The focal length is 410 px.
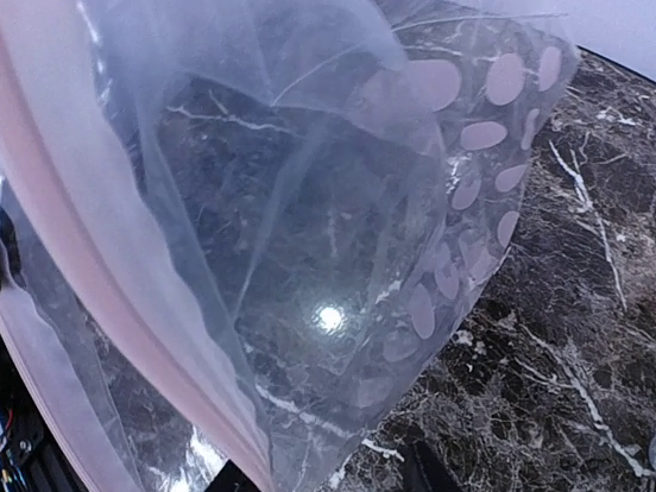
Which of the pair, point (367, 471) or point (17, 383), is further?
point (17, 383)

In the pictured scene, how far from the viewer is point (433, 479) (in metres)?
0.076

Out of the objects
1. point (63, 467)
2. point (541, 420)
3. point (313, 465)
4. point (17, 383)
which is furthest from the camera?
point (17, 383)

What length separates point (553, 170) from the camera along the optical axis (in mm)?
320

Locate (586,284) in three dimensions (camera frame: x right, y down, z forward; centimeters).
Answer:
(19.8, 2.9, 26.8)

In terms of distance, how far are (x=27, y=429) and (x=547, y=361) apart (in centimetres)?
50.0

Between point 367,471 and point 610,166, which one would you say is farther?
point 610,166

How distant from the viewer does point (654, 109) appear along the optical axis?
31.8 cm

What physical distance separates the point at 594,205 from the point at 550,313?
0.356 ft

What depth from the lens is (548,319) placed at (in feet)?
0.872

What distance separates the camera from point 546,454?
0.223 m

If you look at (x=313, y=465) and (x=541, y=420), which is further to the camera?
(x=313, y=465)

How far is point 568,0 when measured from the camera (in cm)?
36.9

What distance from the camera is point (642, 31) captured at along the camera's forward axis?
0.323 metres

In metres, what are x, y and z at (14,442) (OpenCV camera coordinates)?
(-0.350, 0.216, 0.323)

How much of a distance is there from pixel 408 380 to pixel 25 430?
0.404 metres

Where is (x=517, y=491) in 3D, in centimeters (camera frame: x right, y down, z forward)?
(12.6, 16.3, 21.7)

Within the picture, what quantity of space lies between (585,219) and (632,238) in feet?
0.151

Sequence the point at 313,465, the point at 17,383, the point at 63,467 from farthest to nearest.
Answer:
the point at 17,383, the point at 63,467, the point at 313,465

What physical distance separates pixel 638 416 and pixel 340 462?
21.9 cm

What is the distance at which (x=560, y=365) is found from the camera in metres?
0.248

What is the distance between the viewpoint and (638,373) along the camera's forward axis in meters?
0.225

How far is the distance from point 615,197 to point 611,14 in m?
0.247
